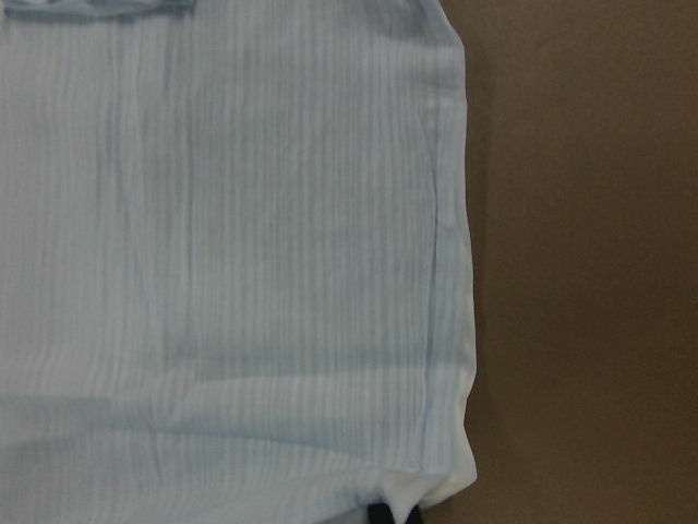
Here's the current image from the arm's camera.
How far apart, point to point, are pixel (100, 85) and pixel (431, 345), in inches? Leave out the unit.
8.0
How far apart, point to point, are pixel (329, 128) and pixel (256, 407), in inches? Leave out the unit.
5.2
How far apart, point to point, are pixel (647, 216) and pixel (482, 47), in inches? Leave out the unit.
4.2
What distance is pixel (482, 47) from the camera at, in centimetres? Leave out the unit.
23.4
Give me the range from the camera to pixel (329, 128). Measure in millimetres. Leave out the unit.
234
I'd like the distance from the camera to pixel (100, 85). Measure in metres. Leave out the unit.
0.248
